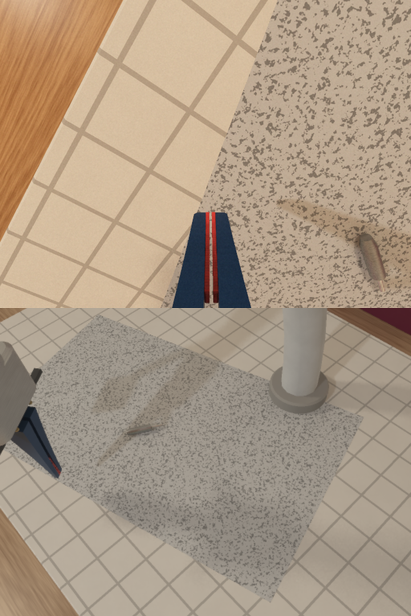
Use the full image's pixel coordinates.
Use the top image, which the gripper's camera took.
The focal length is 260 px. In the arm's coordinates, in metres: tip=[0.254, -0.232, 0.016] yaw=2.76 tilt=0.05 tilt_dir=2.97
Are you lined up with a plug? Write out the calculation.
Plug: pixel (373, 260)
Spot straight below the gripper: (205, 171)
Offset right in the image ≈ 0.110 m
Offset up in the image ≈ -0.066 m
Image right, in the arm's axes = (cos(yaw), sin(yaw)) = (cos(2.76), sin(2.76)) = (-0.928, 0.372)
Image up, in the arm's axes = (-sin(yaw), cos(yaw)) = (-0.372, -0.928)
Move = offset right × image right + offset up × image up = 0.110 × (-0.928, 0.372) + (-0.066) × (-0.372, -0.928) = (-0.078, 0.102) m
New position = tip + move = (0.254, -0.232) + (-0.078, 0.102) = (0.176, -0.130) m
Distance to move = √((-0.078)² + 0.102²) = 0.128 m
Lined up (within 0.02 m)? 0.128 ≥ 0.02, so no
